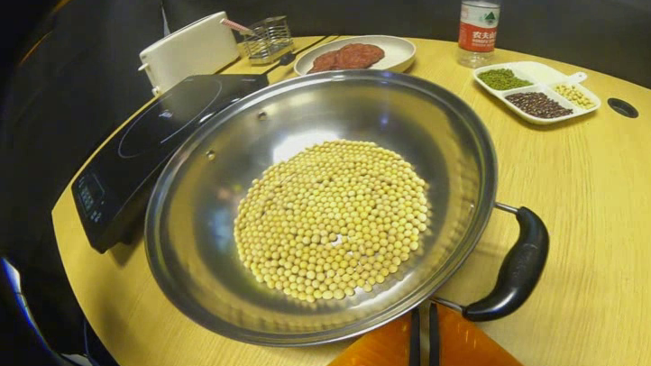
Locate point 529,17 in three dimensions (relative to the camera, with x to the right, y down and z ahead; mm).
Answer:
(332, -358, 343)

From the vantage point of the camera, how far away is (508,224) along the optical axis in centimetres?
19.1

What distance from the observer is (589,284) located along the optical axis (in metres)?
0.131

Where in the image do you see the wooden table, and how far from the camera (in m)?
(634, 274), 0.114 m

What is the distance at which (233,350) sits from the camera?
0.183 m

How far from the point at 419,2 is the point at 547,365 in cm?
65.8

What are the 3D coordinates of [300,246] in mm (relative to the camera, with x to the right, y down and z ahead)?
(-21, 54, 217)

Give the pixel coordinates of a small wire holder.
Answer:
(268, 39)

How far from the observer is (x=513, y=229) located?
0.613 feet

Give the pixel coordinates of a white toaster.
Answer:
[188, 50]

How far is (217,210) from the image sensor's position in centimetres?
25.5

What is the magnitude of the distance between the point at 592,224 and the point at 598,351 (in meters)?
0.126

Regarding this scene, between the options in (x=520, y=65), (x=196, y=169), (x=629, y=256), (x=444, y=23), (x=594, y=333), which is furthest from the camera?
(x=444, y=23)

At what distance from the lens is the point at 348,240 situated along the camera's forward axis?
0.691 ft

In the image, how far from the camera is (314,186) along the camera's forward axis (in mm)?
254

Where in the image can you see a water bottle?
[478,4]

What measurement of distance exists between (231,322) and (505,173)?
26.1 cm

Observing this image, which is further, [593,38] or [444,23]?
[444,23]

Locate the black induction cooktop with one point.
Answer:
(151, 132)

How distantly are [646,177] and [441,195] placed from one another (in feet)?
0.821

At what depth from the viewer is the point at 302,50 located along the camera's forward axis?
0.561m

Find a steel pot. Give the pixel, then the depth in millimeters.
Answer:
[200,258], 211 millimeters

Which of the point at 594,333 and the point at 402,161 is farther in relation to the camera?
the point at 402,161
